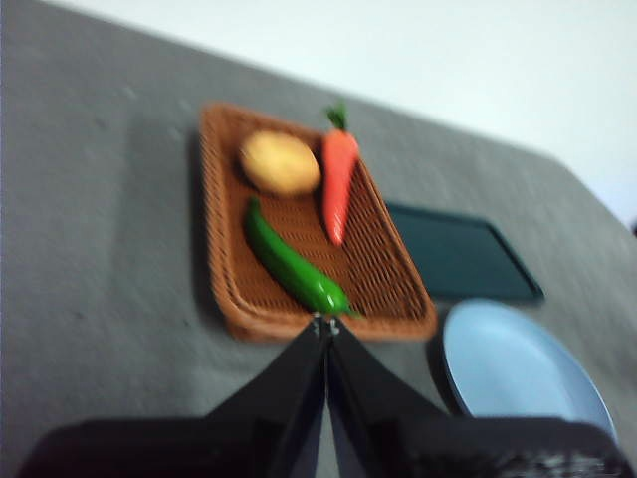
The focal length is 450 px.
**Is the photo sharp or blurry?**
Blurry

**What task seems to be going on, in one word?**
Sorting

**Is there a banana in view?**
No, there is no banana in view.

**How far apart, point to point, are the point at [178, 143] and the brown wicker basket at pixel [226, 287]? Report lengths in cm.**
24.3

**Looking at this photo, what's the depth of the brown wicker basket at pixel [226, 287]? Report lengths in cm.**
30.5

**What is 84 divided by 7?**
84 divided by 7 is 12.

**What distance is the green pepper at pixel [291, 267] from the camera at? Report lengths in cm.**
38.2

